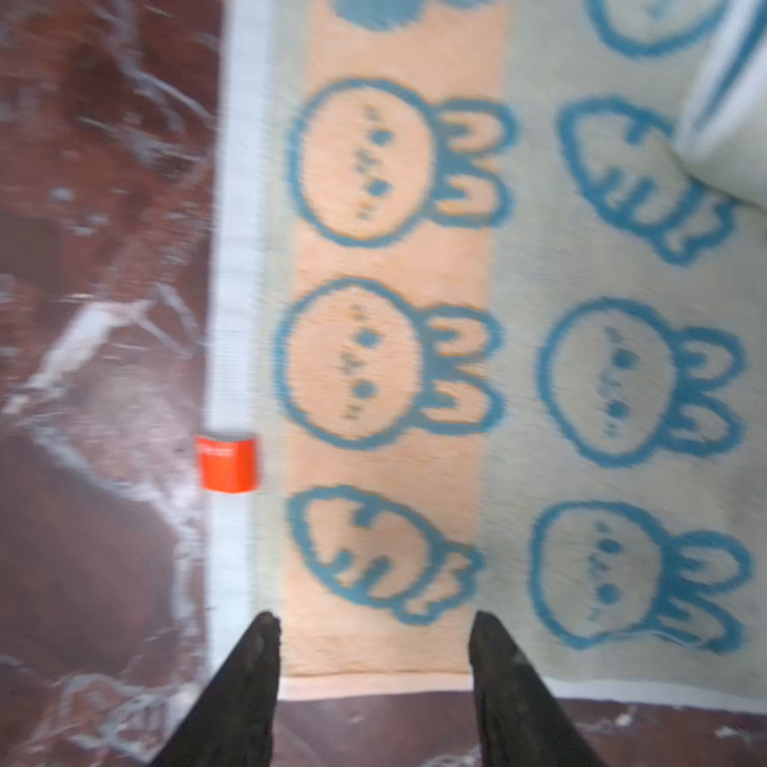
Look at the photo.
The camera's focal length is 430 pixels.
Which side of the gripper, from the camera's view, would an incorrect description put the orange tag at pixel x=226, y=456 on, left or right?
1) left 2) right
Answer: 2)
Would the centre of the photo get closer to the towel at pixel x=626, y=417 if the towel at pixel x=626, y=417 were nudged slightly rightward?
1) yes 2) no
Answer: 2)
